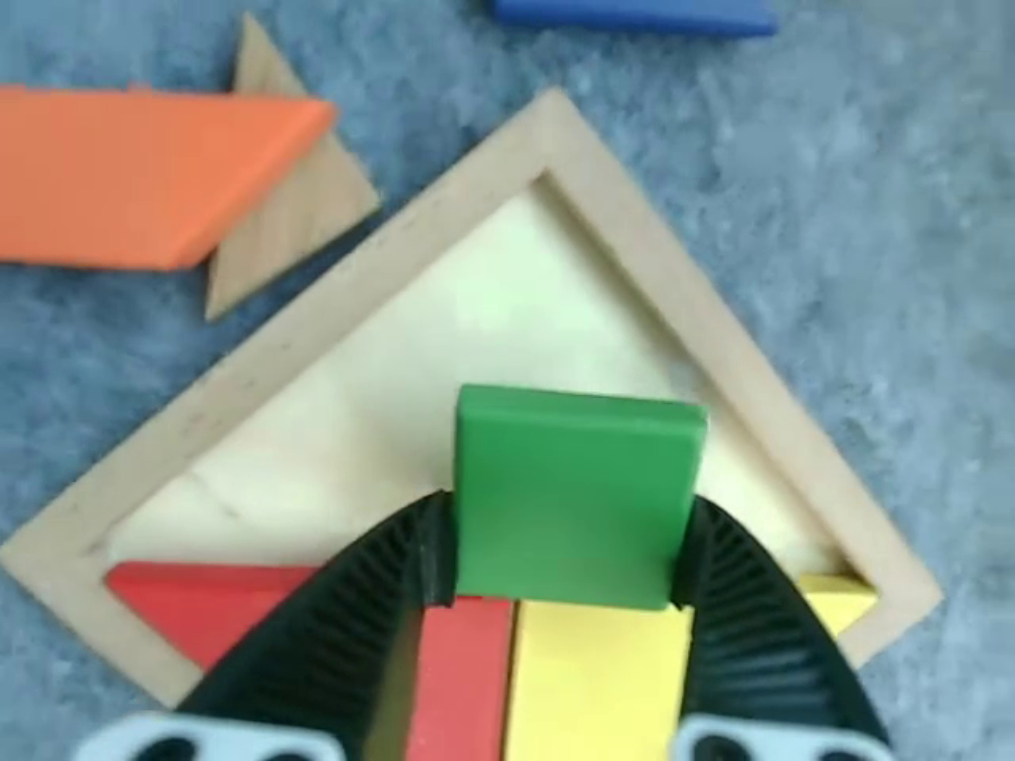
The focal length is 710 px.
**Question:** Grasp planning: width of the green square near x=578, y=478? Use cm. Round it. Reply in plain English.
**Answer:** Somewhere near 4 centimeters.

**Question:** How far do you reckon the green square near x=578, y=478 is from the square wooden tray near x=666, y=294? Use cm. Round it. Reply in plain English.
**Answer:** The distance is about 4 centimeters.

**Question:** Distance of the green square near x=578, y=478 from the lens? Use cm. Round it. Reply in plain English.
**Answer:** Approximately 11 centimeters.

